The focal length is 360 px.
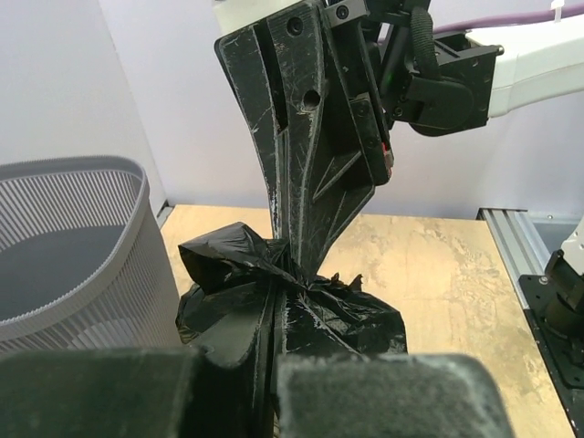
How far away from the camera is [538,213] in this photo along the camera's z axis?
76.0 cm

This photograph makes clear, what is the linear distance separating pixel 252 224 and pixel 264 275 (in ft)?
2.178

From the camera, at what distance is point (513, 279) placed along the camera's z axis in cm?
63.1

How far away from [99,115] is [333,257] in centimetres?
50.5

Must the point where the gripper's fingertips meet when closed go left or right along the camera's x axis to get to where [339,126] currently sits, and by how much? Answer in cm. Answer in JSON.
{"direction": "right", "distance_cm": 3.0}

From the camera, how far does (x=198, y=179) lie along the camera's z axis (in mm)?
834

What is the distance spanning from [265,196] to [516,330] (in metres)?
0.560

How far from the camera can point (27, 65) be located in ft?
1.626

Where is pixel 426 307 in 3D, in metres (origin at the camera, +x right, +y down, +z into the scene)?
(0.217, 0.145, 0.596)

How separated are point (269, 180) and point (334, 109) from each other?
0.051m

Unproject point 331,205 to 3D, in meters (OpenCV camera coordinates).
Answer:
(0.017, -0.008, 0.182)

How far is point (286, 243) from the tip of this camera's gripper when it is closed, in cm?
1.6

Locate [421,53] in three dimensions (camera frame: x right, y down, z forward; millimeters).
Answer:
(81, -110, 231)

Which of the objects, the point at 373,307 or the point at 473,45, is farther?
the point at 473,45

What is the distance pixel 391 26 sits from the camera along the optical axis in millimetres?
236

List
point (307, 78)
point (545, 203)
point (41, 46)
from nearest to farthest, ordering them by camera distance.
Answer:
1. point (307, 78)
2. point (41, 46)
3. point (545, 203)

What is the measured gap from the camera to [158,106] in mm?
731

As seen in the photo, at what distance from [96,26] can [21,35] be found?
16.0 centimetres

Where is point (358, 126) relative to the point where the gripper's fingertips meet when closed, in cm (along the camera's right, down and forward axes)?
(4.0, -7.4, 3.8)

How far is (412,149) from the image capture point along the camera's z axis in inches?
28.14

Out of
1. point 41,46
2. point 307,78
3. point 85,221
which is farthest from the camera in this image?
point 41,46

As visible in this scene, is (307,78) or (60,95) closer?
(307,78)

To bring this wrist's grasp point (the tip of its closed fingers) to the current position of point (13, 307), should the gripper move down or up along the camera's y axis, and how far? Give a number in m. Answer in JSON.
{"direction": "down", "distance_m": 0.088}

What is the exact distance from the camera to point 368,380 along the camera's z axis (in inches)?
1.28

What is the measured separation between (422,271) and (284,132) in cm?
56.2

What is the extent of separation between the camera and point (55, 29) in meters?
0.535

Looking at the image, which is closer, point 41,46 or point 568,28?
point 568,28
